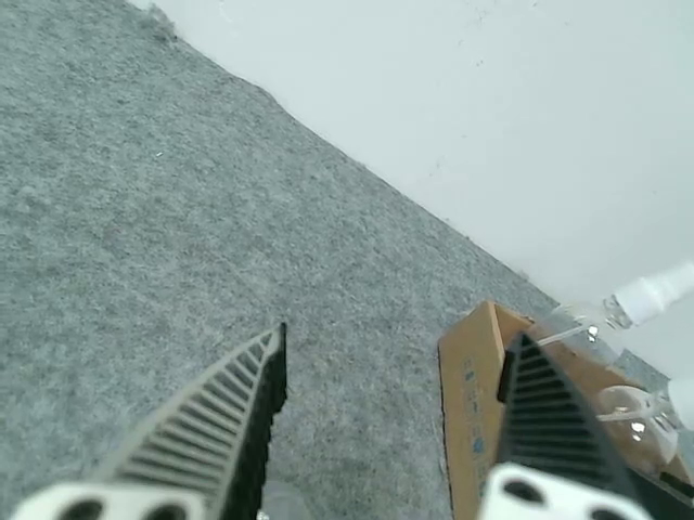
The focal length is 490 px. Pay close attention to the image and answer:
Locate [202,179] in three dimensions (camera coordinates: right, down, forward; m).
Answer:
(-0.095, -0.058, 0.327)

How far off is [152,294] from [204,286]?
0.029 meters

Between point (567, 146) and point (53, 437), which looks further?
point (567, 146)

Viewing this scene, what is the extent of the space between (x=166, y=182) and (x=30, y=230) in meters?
0.088

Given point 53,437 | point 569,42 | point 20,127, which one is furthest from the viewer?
point 569,42

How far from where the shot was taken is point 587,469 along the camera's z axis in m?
0.074

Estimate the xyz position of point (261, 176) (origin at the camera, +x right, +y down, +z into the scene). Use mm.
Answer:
(-62, -67, 367)

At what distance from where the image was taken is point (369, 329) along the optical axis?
329mm

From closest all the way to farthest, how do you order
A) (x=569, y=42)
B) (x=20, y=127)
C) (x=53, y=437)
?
1. (x=53, y=437)
2. (x=20, y=127)
3. (x=569, y=42)

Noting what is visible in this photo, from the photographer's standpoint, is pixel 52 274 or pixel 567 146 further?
pixel 567 146

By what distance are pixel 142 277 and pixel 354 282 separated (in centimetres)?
14.7

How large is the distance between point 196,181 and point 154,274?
8.8 centimetres

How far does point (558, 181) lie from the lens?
1.553ft

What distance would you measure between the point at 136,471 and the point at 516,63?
427 millimetres

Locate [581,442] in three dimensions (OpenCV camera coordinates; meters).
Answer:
(0.038, 0.028, 0.078)

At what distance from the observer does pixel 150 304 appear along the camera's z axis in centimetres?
24.7

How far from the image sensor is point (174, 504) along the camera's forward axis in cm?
7.4

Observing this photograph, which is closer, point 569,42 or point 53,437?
point 53,437

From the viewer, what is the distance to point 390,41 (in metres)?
0.421

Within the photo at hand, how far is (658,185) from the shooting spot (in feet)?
1.506

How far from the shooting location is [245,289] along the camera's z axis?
287 millimetres

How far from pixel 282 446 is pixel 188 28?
0.381 m

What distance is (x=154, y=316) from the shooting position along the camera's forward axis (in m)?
0.244
